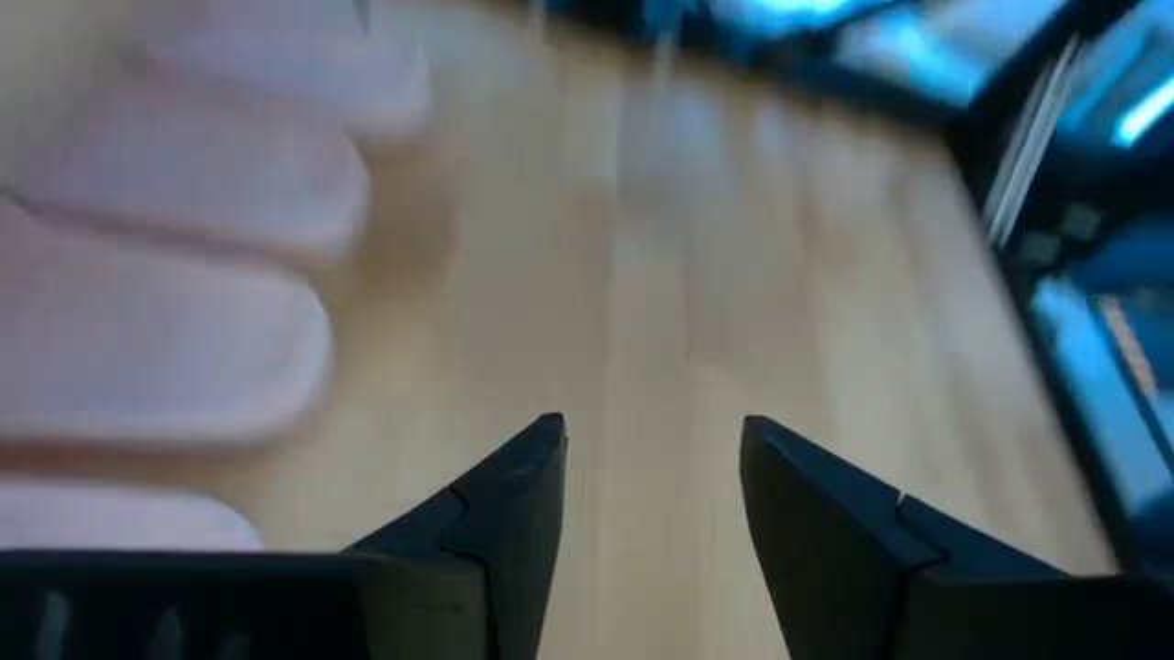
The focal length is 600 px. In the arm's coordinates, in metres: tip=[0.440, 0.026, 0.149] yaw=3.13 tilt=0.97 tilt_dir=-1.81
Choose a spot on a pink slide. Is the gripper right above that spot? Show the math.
Pink slide: at (169, 347)
Going straight down, the gripper lands at: (506, 584)
Offset right in the image ≈ -0.132 m
Offset up in the image ≈ 0.070 m
Image right, in the arm's axes = (cos(yaw), sin(yaw)) = (cos(3.13), sin(3.13)) = (-1.000, 0.012)
Image up, in the arm's axes = (-sin(yaw), cos(yaw)) = (-0.012, -1.000)
Move = offset right * image right + offset up * image up = -0.132 * (-1.000, 0.012) + 0.070 * (-0.012, -1.000) = (0.131, -0.072) m
New position = tip + move = (0.440, 0.026) + (0.131, -0.072) = (0.571, -0.046) m
Length of the move = sqrt(0.131^2 + (-0.072)^2) = 0.149 m
Lined up (within 0.02 m)? 0.149 >= 0.02, so no
